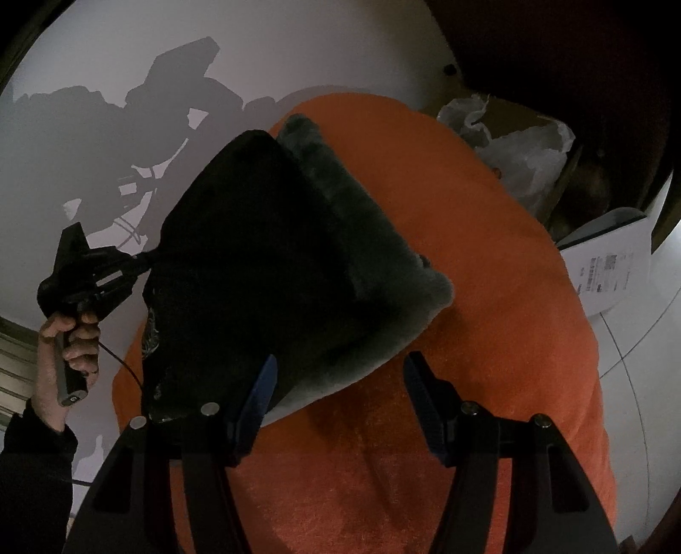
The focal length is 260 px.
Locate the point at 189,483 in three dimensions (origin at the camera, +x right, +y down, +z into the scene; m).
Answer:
(-0.040, 0.051, 0.045)

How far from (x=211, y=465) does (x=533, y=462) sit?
0.095 m

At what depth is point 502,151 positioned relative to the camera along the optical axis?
0.352 meters

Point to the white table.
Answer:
[107, 50]

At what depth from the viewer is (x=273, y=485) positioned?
17.8 cm

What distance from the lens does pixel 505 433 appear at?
2.69 inches

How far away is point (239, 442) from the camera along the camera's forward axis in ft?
0.232

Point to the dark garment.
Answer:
(264, 264)

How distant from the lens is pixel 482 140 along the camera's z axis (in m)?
0.375

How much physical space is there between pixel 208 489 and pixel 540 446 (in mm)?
97

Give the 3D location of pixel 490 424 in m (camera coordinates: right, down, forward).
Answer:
(0.048, 0.044, 0.067)

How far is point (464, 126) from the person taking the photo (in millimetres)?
387

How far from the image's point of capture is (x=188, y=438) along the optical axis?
62mm

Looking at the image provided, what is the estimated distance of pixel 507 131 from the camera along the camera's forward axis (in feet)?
1.077
